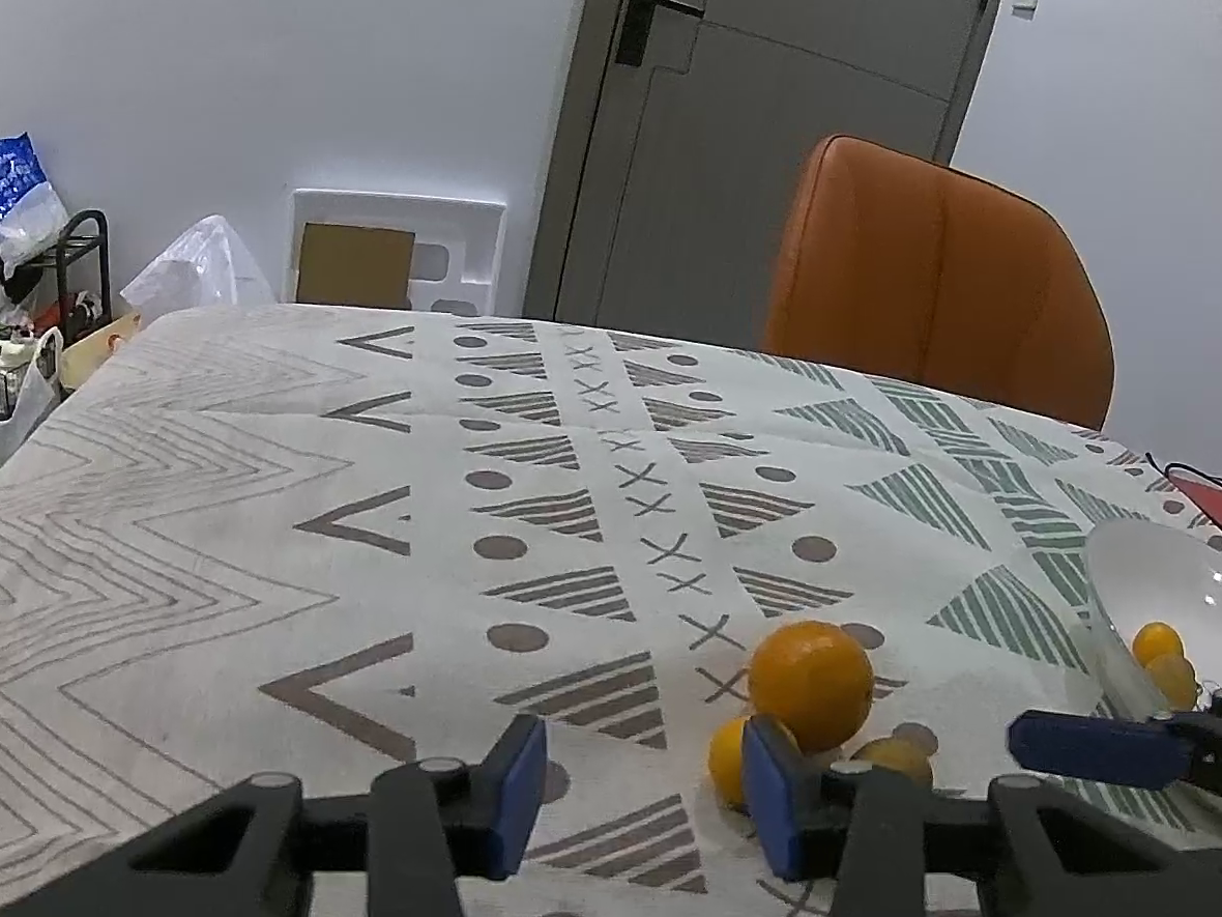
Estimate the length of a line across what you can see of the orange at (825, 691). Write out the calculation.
True span ≈ 3.8 cm
Opposite edges: (765, 639), (862, 724)
Span in the image = √((862 − 765)² + (724 − 639)²) = 129 px
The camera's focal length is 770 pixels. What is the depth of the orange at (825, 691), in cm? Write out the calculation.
Depth = focal length × true span / span in the image = 770 × 3.8 / 129 = 22.7 cm
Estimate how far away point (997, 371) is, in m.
0.812
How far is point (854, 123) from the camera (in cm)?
148.9
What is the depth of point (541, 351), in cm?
42.1
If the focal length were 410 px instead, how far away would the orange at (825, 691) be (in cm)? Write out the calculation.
Depth = focal length × true span / span in the image = 410 × 3.8 / 129 = 12.1 cm
